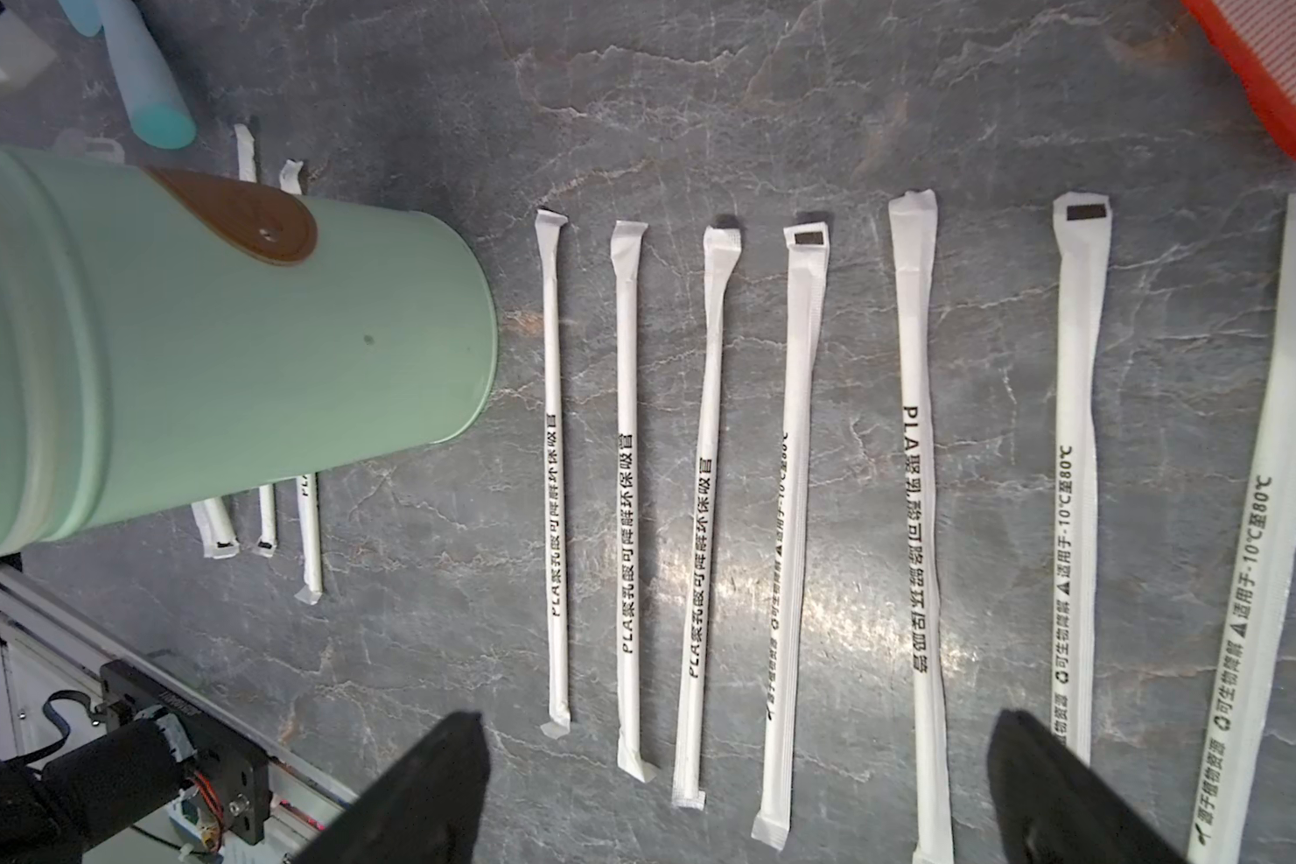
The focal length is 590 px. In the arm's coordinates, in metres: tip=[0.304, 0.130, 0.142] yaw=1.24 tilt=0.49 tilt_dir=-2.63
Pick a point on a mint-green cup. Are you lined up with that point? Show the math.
Mint-green cup: pixel (123, 370)
Where the gripper would land: (868, 517)
Error right in the image ≈ -0.173 m
Error up in the image ≈ 0.051 m
Image right, in the arm's axes = (cos(yaw), sin(yaw)) = (cos(1.24), sin(1.24)) = (0.325, 0.946)
Image up, in the arm's axes = (-sin(yaw), cos(yaw)) = (-0.946, 0.325)
Move = error right * image right + error up * image up = -0.173 * (0.325, 0.946) + 0.051 * (-0.946, 0.325) = (-0.104, -0.147) m
Goal = tip + move = (0.304, 0.130) + (-0.104, -0.147) = (0.200, -0.017) m
Length of the move = sqrt((-0.104)^2 + (-0.147)^2) = 0.180 m
Lined up (within 0.02 m)? 0.180 >= 0.02, so no
